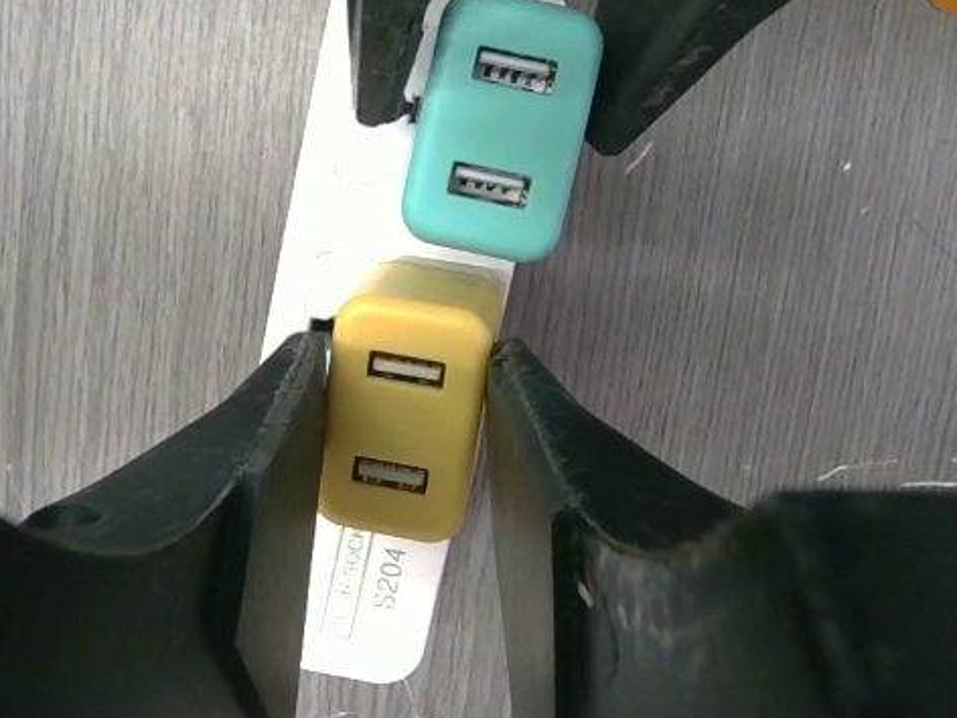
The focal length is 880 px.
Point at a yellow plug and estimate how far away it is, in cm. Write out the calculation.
Position in the image: (398, 420)
Edges: (381, 534), (427, 262)
Span in pixels = √((427 - 381)² + (534 - 262)²) = 276 px
True span ≈ 4.7 cm
Distance from the camera = focal length × true span / span in pixels = 880 × 4.7 / 276 = 15.0 cm
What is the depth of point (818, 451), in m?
0.221
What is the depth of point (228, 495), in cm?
8.1
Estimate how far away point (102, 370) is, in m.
0.218
